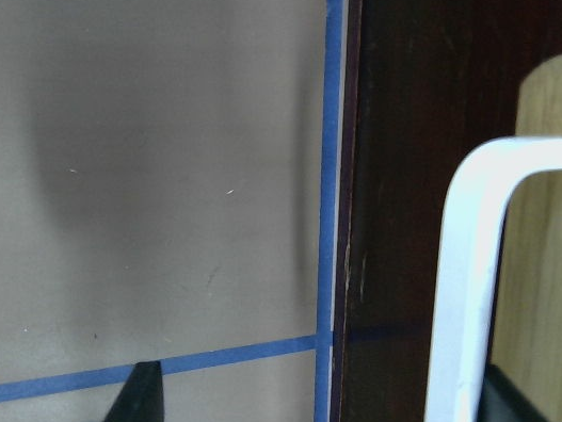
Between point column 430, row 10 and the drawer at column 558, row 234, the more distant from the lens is point column 430, row 10.
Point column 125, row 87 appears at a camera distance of 244 millimetres.
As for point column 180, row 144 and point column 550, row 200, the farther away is point column 180, row 144.
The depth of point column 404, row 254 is 244 millimetres.
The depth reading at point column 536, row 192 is 154 millimetres.
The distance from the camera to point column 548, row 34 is 162 millimetres.
